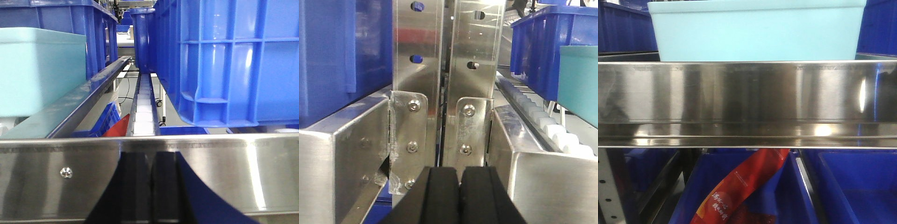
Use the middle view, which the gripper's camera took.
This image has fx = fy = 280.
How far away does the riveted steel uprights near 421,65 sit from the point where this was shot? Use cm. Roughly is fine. 28 centimetres
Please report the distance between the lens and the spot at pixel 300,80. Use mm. 215 millimetres
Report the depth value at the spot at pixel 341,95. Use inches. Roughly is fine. 12 inches
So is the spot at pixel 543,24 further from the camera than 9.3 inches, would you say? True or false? true
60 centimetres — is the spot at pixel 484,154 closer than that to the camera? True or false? true
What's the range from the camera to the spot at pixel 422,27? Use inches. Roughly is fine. 11 inches
